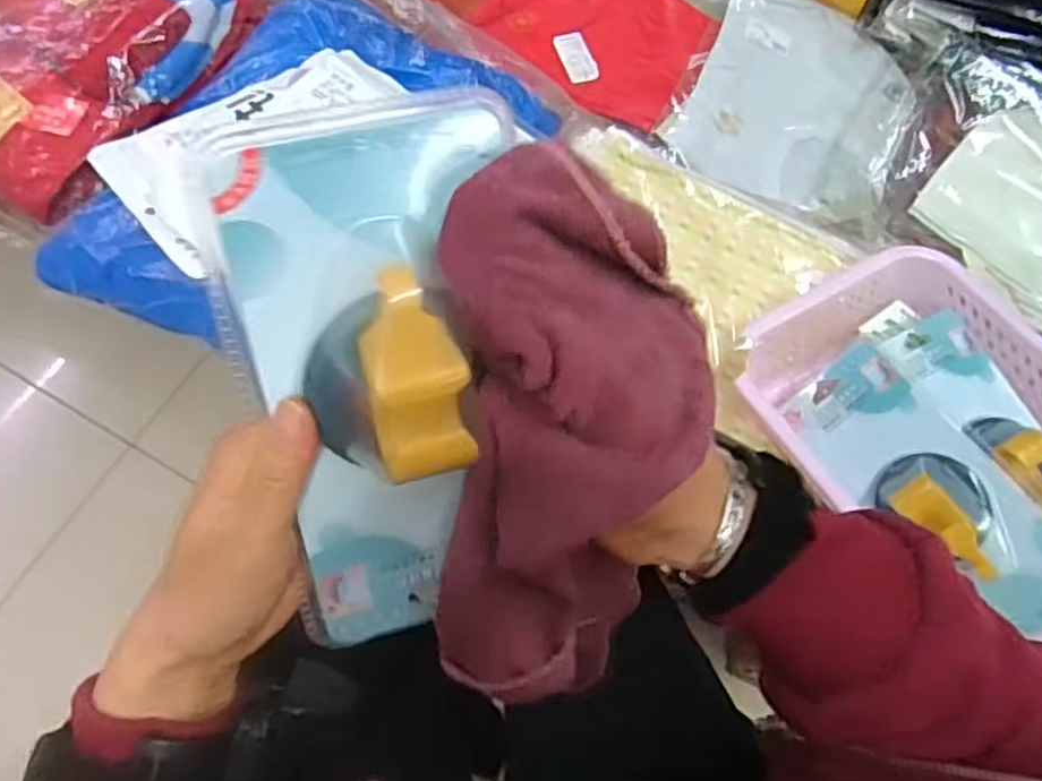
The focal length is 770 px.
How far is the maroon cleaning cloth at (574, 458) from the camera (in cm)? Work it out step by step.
Endpoints: (567, 149), (567, 694)
Actual size ≈ 21.3 cm
Size in pixels = 694 − 149 = 545 px
Depth = focal length × actual size ÷ size in pixels = 770 × 21.3 ÷ 545 = 30.1 cm
